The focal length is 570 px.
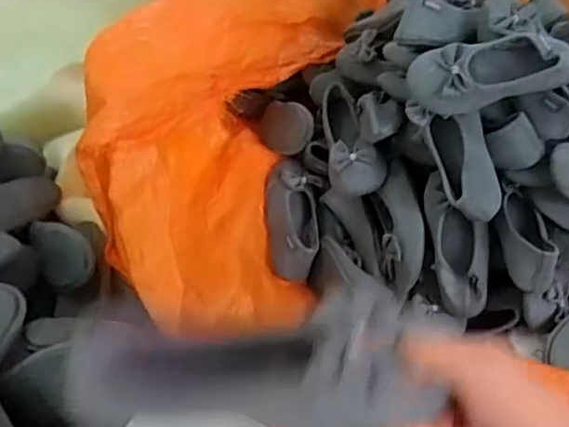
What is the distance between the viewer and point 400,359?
13.04 inches

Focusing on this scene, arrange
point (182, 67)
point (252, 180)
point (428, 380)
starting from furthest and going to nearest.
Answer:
point (252, 180) → point (182, 67) → point (428, 380)

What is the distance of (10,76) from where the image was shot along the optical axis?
137.8 cm

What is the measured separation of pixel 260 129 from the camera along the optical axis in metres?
1.233

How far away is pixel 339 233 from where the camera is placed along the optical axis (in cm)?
102.7

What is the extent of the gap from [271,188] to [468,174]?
1.210ft

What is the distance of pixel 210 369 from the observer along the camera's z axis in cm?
42.9

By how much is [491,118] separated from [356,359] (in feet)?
2.100

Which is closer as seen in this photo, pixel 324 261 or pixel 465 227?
pixel 465 227

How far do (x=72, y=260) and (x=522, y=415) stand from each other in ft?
2.595

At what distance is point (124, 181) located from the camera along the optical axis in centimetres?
86.9

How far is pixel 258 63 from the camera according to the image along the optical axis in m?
1.105

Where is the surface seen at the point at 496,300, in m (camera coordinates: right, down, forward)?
(0.330, 0.134, 0.847)

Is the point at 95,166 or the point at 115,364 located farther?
the point at 95,166

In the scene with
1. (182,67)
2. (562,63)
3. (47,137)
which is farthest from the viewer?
(47,137)

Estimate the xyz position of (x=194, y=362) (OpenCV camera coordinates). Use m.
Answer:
(-0.059, 0.105, 0.422)

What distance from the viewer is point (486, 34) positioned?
2.804ft

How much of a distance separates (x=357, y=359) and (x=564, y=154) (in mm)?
610

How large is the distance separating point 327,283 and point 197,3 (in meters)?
0.499

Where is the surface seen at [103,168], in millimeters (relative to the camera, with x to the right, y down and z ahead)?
(-227, -54, 868)

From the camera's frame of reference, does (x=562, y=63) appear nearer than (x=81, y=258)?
Yes

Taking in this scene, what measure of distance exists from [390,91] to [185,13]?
0.337 m

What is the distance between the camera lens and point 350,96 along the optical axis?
105.0 centimetres
